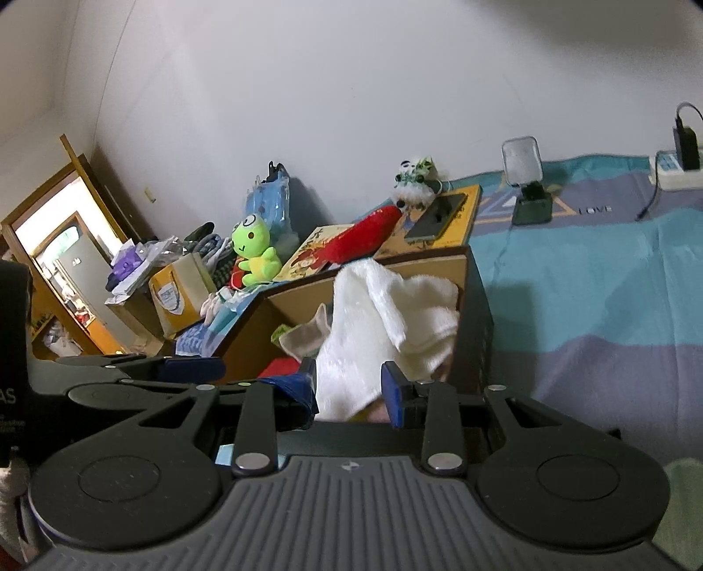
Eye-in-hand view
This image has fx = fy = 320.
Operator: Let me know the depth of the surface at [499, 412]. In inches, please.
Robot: About 2.8 inches.
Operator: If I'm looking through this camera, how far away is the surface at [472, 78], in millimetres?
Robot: Close to 493 millimetres.
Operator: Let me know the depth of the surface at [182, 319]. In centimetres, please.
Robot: Estimated at 87.5 centimetres.
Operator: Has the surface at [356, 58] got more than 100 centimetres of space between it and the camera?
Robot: no
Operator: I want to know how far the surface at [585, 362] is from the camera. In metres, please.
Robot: Somewhere near 0.241 metres.
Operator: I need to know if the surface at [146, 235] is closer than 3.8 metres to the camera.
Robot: yes
